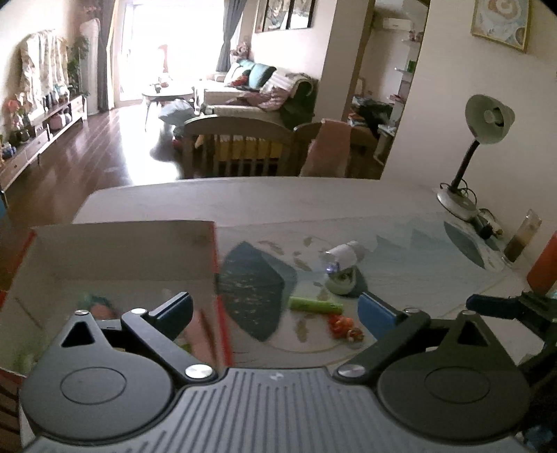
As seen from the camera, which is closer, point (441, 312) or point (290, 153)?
point (441, 312)

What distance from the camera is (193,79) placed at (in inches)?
147.07

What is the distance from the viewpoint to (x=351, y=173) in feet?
4.166

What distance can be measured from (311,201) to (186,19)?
4524mm

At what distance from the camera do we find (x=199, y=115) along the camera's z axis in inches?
90.24

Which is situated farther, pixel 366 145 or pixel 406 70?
pixel 406 70

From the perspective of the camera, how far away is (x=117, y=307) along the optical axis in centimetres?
30.2

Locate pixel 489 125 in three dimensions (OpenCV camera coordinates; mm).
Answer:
(567, -289, 478)

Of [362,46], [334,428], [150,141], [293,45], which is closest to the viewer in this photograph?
[334,428]

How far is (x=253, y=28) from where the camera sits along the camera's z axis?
11.142 feet

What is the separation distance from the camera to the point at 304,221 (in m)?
0.529

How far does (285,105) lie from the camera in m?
1.803

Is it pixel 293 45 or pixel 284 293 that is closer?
pixel 284 293

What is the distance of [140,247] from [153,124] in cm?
326.4

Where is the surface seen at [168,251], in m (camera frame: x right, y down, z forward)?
(-0.144, 0.023, 0.326)

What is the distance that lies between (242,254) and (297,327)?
0.508ft

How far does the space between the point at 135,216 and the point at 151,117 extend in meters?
3.088

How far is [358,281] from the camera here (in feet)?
1.386

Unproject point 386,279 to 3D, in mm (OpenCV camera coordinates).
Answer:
(195, 82, 434)

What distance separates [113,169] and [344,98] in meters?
2.167

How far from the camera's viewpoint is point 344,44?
1.659m

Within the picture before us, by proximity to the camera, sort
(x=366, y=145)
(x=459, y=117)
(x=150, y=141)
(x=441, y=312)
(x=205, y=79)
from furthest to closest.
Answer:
1. (x=205, y=79)
2. (x=150, y=141)
3. (x=366, y=145)
4. (x=459, y=117)
5. (x=441, y=312)

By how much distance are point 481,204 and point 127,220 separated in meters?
1.183
